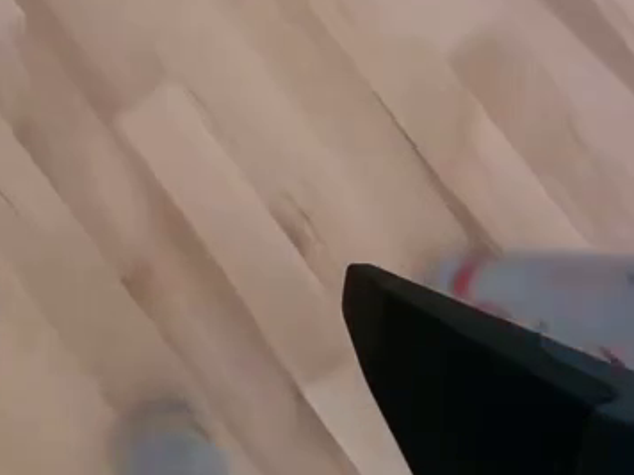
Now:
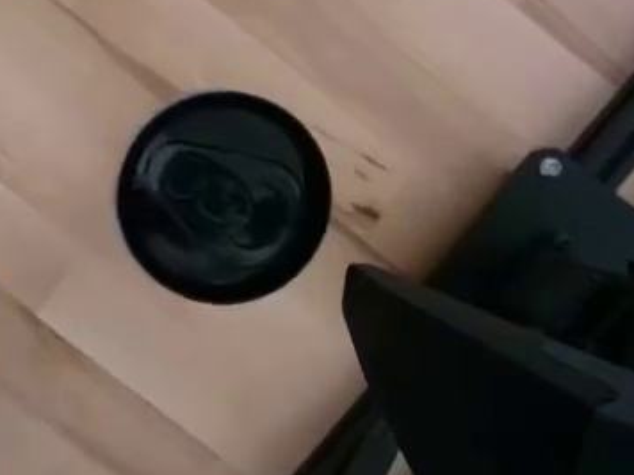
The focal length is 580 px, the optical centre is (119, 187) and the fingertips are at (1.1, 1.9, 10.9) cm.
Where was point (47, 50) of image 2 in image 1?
[379, 161]
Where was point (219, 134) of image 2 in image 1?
out of view
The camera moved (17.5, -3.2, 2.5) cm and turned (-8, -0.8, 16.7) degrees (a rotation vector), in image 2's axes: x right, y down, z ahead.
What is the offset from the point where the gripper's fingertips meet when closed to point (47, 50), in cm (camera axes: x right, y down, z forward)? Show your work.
Same point in image 1: (379, 161)
Lens distortion: small
With the camera's turn undone = (379, 161) rotated by (8, 0.8, -16.7) degrees = (364, 2)
Disparity in x = 364 - 47 = 317 px
Pixels from centre = 364 - 119 = 245 px
Depth = (focal length × move right - pixels from centre × move ahead) / disparity = (580 × 17.5 - 245 × 2.5) / 317 = (10150 - 612.5) / 317 = 9537.5 / 317 = 30.1 cm
Right of the camera = (x - centre x) × depth / focal length = (47 - 119) × 30.1 / 580 = -3.7 cm
Down from the camera = (y - centre y) × depth / focal length = (50 - 187) × 30.1 / 580 = -7.1 cm
From the fingertips = (right, down, depth) - fingertips = (-3.7, -7.1, 30.1) - (1.1, 1.9, 10.9) = (-4.8, -9.0, 19.2) cm
Is that point where the fingertips would close? no
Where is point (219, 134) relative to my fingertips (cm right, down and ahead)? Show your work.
Same point in image 1: out of view, so can't triangulate
Estimated depth ≈ 14.5 cm
Right of the camera = (x - centre x) × depth / focal length = (219 - 119) × 14.5 / 580 = 2.5 cm
Down from the camera = (y - centre y) × depth / focal length = (134 - 187) × 14.5 / 580 = -1.3 cm
From the fingertips = (right, down, depth) - fingertips = (2.5, -1.3, 14.5) - (1.1, 1.9, 10.9) = (1.4, -3.2, 3.6) cm
Is that point where the fingertips would close? no
